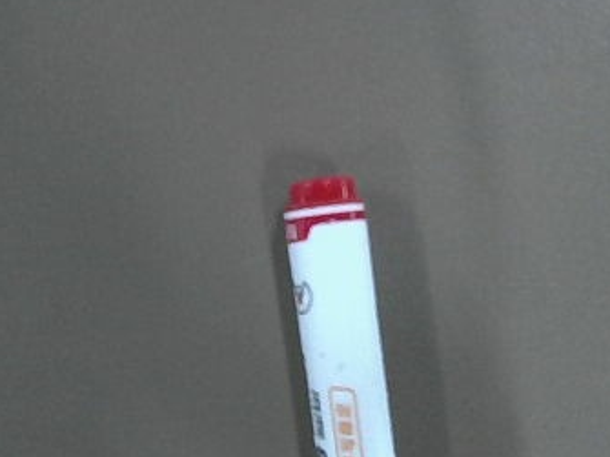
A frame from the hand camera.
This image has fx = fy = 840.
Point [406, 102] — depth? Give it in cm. 16.6
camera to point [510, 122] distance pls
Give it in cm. 16.5
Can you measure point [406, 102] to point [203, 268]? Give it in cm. 5.2
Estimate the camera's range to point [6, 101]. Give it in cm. 17.1
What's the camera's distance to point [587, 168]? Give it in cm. 16.3
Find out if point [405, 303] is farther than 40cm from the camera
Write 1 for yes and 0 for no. 0
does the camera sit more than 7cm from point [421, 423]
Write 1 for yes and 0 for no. 1
